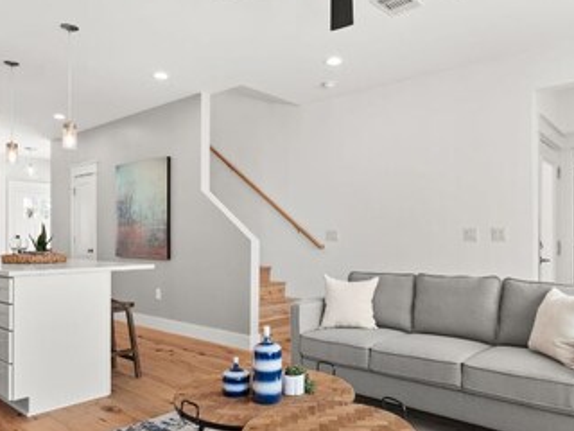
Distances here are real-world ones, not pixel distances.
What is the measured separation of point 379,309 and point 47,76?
3.90 m

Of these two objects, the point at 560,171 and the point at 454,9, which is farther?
the point at 560,171

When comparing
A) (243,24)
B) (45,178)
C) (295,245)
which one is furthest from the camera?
(45,178)

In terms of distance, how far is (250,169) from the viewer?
266 inches

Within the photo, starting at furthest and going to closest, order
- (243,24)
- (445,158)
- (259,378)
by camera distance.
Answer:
1. (445,158)
2. (243,24)
3. (259,378)

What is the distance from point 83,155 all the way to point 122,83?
2.53 meters

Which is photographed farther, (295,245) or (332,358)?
(295,245)

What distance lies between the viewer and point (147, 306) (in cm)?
608

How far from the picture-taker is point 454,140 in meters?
4.74

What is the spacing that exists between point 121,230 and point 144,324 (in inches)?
49.6

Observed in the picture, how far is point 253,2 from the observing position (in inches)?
134

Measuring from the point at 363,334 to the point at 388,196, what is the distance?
2.19m

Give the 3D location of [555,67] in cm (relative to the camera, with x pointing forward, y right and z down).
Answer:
(415, 222, -121)

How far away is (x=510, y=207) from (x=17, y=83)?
196 inches

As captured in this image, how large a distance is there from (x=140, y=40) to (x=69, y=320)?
2.25m

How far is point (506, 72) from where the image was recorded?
4.43 meters

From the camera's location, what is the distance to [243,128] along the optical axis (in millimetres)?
6838

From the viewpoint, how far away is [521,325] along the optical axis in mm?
3062

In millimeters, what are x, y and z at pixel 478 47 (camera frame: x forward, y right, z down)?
(4214, 1603, -1393)

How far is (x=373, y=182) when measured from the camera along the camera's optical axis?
5344 mm

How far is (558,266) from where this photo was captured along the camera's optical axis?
545 centimetres

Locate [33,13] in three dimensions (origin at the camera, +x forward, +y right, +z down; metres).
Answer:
(3.59, -1.77, -1.40)

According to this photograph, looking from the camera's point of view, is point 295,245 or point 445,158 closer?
point 445,158
